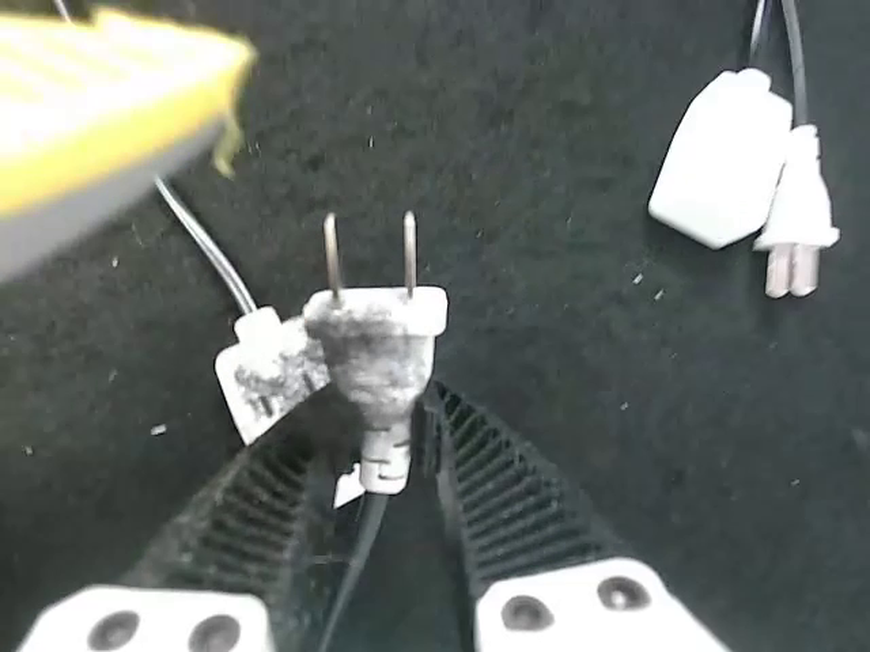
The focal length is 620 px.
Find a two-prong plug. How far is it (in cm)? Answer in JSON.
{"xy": [375, 333], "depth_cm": 10.6}
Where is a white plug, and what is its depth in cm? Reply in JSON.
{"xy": [798, 230], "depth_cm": 19.0}
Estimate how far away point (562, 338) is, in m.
0.193
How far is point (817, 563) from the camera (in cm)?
19.7
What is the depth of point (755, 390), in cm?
20.2
